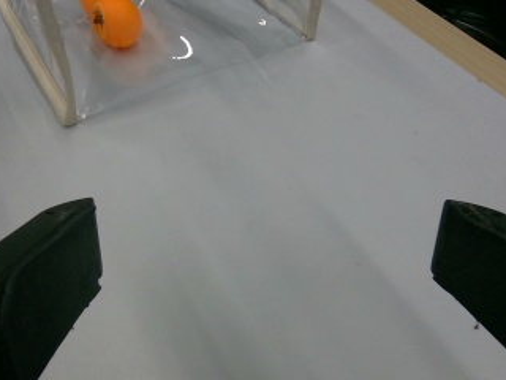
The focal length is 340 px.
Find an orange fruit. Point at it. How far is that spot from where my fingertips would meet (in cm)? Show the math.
Where the fingertips would meet: at (263, 209), depth ~ 11.2 cm
Orange fruit: at (114, 21), depth ~ 28.0 cm
Ahead = object depth - fingertip depth = 28.0 - 11.2 = 16.8 cm
Right of the fingertips ~ -10.9 cm
Down from the fingertips ~ -14.4 cm
Distance = sqrt(ahead**2 + right**2 + down**2) = sqrt(16.8**2 + (-10.9)**2 + (-14.4)**2) = 24.7 cm
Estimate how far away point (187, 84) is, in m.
0.284
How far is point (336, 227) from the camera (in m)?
0.225
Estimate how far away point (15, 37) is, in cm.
28.8
